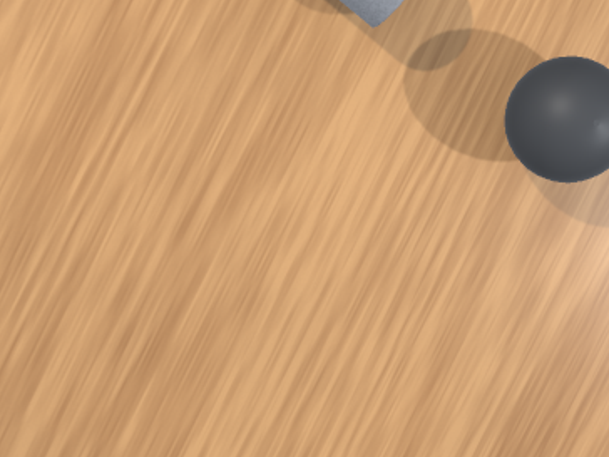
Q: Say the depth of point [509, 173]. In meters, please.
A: Point [509, 173] appears at a camera distance of 0.342 meters.
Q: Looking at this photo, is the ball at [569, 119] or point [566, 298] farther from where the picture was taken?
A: Checking the ball at [569, 119] against point [566, 298], the farther from the camera turns out to be point [566, 298].
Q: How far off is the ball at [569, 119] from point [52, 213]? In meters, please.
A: The Euclidean distance from point [52, 213] to the ball at [569, 119] measures 0.170 meters.
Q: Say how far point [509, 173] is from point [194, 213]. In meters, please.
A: Going straight from point [509, 173] to point [194, 213] covers 0.113 meters.
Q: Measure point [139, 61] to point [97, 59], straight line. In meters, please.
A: The distance from point [139, 61] to point [97, 59] is 0.013 meters.
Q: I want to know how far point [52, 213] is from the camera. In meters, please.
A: The distance between the lens and point [52, 213] is 0.319 meters.
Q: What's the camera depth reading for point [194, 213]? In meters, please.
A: Point [194, 213] sits 0.327 meters from the camera.
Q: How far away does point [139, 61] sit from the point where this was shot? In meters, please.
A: Seen from the camera, point [139, 61] lies at a depth of 0.316 meters.
